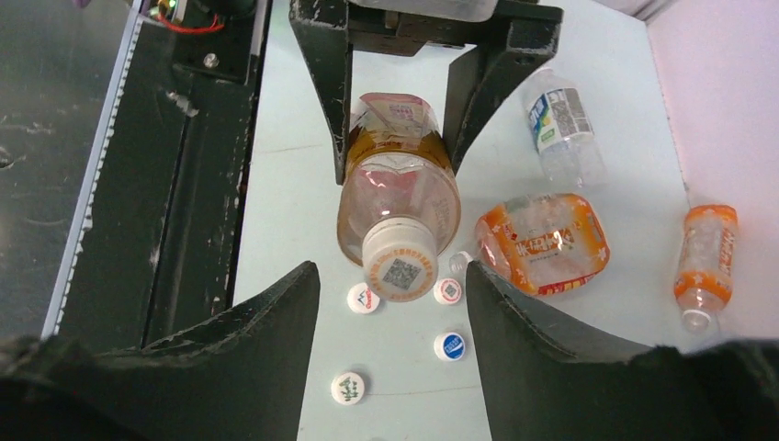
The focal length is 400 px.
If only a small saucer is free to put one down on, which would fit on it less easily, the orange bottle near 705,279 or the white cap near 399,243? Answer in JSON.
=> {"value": "the orange bottle"}
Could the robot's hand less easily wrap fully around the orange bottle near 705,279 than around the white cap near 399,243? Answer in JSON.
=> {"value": "yes"}
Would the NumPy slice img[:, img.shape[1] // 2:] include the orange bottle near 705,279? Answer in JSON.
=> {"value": "yes"}
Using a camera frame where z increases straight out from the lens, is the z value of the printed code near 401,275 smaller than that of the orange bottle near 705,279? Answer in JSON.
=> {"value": "yes"}
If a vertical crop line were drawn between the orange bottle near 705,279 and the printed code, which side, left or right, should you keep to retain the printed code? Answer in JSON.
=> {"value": "left"}
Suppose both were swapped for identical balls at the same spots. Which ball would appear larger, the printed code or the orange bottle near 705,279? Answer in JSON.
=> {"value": "the printed code"}
